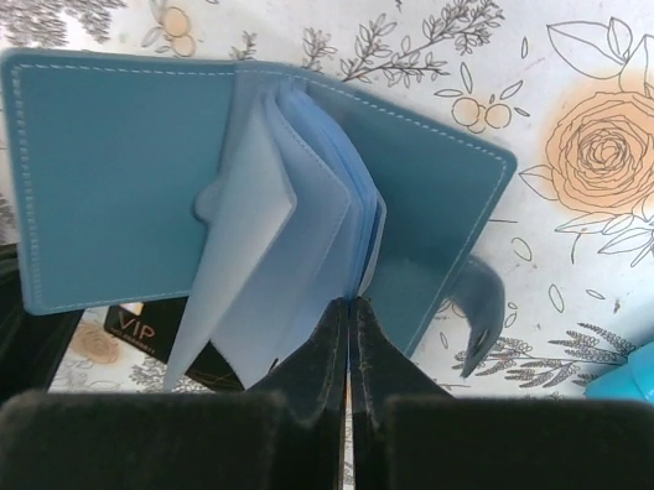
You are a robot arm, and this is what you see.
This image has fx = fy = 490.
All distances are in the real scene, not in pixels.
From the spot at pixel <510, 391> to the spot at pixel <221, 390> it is 14.0 centimetres.
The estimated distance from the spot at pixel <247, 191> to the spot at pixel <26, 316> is 10.6 centimetres.
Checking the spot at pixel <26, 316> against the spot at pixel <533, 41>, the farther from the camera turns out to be the spot at pixel <26, 316>.
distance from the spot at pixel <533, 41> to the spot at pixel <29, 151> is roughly 14.9 centimetres
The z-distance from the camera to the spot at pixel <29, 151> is 13.6 centimetres.
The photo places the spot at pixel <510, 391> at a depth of 20.3 centimetres.
